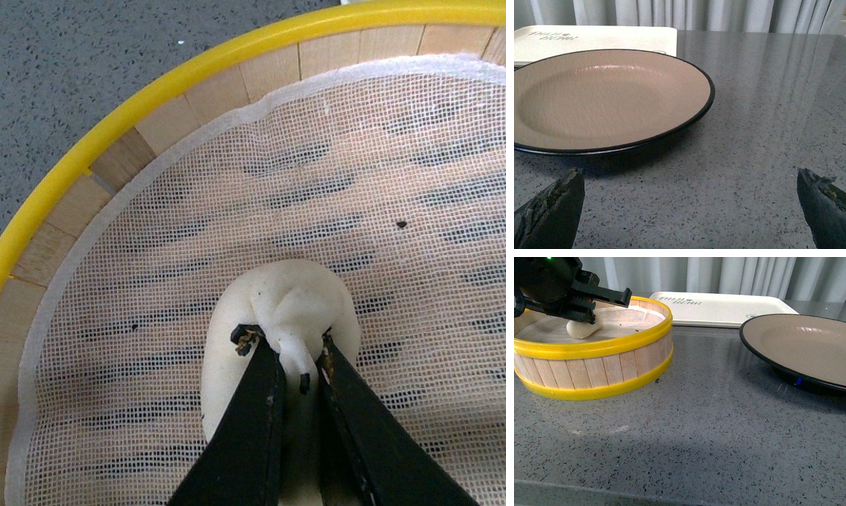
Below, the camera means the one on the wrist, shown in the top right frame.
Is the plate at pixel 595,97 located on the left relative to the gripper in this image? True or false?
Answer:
True.
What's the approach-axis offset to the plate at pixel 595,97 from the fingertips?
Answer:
20.0 centimetres.
